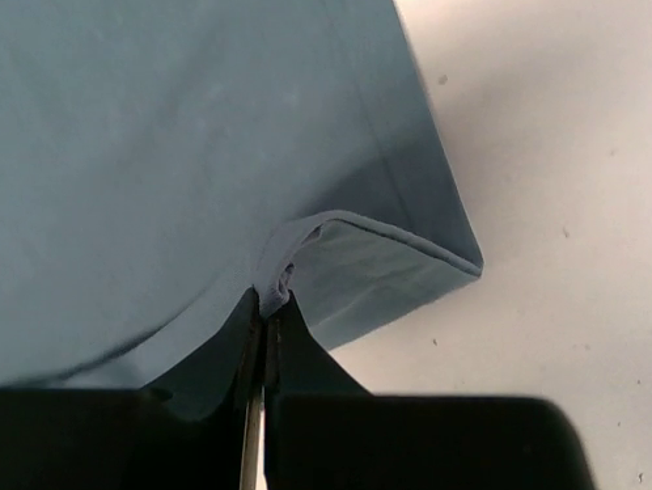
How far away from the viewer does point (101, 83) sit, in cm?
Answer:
20.5 centimeters
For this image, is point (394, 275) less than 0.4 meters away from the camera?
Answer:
yes
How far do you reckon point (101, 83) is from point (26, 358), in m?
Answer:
0.156 meters
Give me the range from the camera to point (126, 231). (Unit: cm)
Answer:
23.2 centimeters
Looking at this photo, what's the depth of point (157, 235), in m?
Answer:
0.232 meters
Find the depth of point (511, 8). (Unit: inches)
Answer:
7.4 inches
